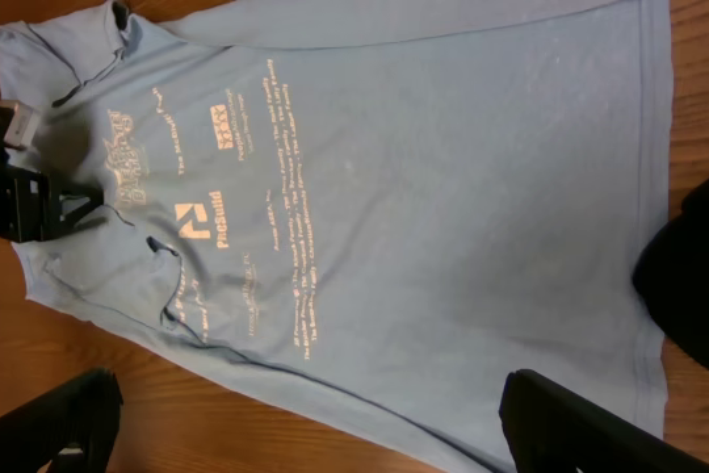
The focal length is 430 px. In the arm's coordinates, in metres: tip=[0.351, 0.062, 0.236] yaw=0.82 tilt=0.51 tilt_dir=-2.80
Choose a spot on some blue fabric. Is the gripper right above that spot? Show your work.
Blue fabric: pixel (394, 179)
Spot straight below the gripper: (461, 222)
Gap right in the picture ≈ -0.051 m
Gap up in the picture ≈ 0.029 m
Picture right, in the arm's axes = (cos(yaw), sin(yaw)) = (cos(0.82), sin(0.82)) = (0.682, 0.731)
Picture up, in the arm's axes = (-sin(yaw), cos(yaw)) = (-0.731, 0.682)
Move = gap right * picture right + gap up * picture up = -0.051 * (0.682, 0.731) + 0.029 * (-0.731, 0.682) = (-0.056, -0.018) m
Target = tip + move = (0.351, 0.062) + (-0.056, -0.018) = (0.295, 0.044) m
Length of the move = sqrt((-0.056)^2 + (-0.018)^2) = 0.059 m
Lined up (within 0.02 m)? 0.059 >= 0.02, so no
